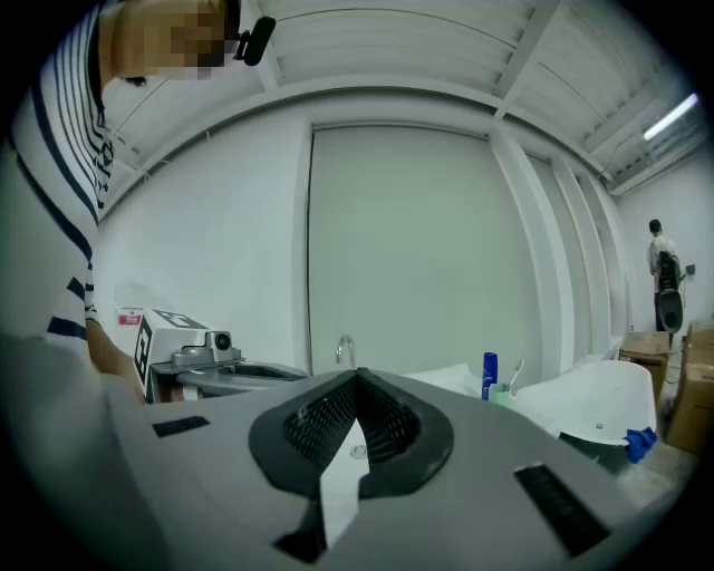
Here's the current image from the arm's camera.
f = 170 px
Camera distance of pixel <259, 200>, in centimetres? Close to 76.2 centimetres.
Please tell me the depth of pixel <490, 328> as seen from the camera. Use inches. It's about 32.2 inches away.
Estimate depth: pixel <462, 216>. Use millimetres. The depth is 910 millimetres.
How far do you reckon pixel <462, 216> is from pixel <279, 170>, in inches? Close to 44.3 inches.
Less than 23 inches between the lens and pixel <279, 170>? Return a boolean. false
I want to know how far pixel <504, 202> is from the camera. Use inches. About 36.7 inches from the camera.
